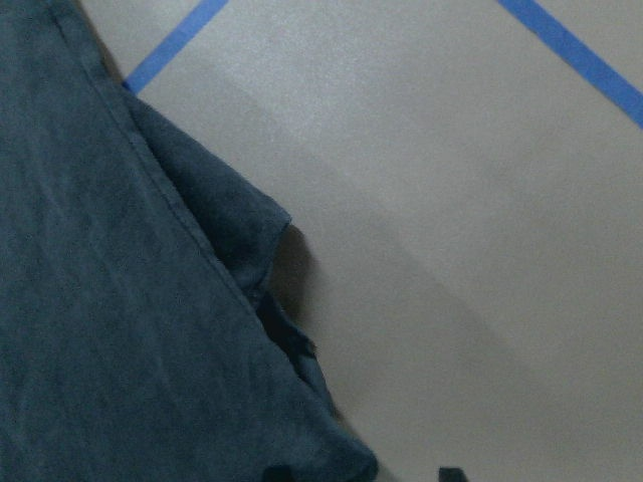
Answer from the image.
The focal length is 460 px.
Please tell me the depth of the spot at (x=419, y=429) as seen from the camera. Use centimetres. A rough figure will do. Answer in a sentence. The range from the camera to the spot at (x=419, y=429) is 18 cm.
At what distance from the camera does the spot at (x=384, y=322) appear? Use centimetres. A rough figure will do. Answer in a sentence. Seen from the camera, the spot at (x=384, y=322) lies at a depth of 18 cm.
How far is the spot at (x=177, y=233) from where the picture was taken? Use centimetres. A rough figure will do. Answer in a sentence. The camera is separated from the spot at (x=177, y=233) by 18 cm.
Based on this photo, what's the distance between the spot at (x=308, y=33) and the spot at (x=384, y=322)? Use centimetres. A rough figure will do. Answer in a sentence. distance from the spot at (x=308, y=33) to the spot at (x=384, y=322) is roughly 13 cm
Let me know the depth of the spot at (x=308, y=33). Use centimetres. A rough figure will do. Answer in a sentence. In camera coordinates, the spot at (x=308, y=33) has a depth of 20 cm.
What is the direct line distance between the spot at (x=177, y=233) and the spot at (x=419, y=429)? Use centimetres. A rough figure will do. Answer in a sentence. distance from the spot at (x=177, y=233) to the spot at (x=419, y=429) is roughly 12 cm
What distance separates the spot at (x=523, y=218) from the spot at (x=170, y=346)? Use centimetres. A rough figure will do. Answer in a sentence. The estimated distance from the spot at (x=170, y=346) to the spot at (x=523, y=218) is 15 cm.
